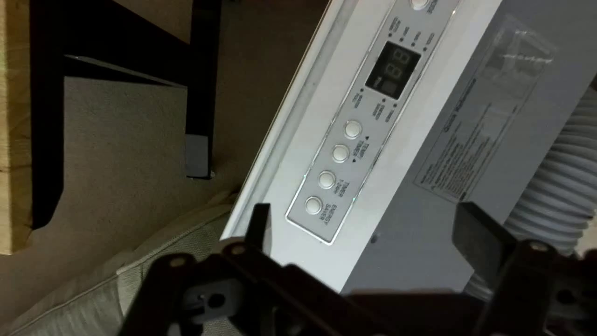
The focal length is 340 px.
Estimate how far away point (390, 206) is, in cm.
29.2
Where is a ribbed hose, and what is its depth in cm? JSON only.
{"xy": [552, 213], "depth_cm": 32.0}
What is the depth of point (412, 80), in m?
0.274
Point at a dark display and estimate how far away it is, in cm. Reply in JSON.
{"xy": [394, 66], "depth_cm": 27.7}
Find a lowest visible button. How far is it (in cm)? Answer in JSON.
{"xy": [314, 202], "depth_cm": 29.9}
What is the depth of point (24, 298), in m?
1.330
